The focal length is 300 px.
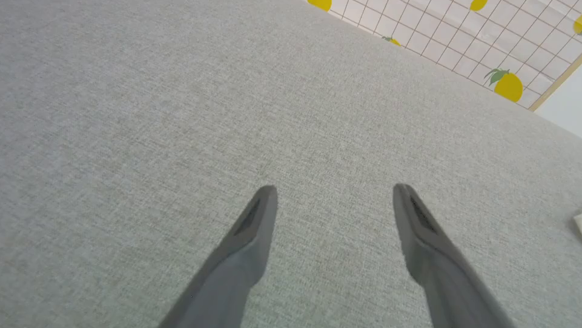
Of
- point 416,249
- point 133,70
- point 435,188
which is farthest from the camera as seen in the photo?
point 133,70

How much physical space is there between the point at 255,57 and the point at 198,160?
0.111 m

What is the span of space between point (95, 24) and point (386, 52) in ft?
0.857

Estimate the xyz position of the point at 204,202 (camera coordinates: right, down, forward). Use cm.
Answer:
(-4.2, 1.9, 15.0)

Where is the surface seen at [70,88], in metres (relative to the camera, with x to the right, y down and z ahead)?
(-0.127, -0.044, 0.183)

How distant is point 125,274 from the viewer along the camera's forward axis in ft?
0.408

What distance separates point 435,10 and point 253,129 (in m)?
0.754

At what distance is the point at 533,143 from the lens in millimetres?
259

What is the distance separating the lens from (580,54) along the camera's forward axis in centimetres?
63.6

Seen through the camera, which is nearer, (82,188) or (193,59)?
(82,188)

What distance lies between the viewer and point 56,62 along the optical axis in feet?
0.641

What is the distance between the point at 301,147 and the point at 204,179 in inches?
2.38

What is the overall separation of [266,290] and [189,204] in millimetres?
55

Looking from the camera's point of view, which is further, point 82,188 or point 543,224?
point 543,224

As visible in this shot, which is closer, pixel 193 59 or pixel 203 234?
pixel 203 234

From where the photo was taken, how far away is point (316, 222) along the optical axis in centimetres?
15.2

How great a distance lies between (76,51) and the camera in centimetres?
20.5

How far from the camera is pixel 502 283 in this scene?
147mm

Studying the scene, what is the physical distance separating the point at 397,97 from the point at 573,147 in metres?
0.225

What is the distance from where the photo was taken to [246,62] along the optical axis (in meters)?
0.232

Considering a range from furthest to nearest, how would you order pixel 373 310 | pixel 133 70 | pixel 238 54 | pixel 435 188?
pixel 238 54, pixel 133 70, pixel 435 188, pixel 373 310

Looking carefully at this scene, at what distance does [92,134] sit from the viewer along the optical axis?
16.4 cm

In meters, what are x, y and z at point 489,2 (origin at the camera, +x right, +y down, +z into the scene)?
(0.472, -0.390, 0.659)
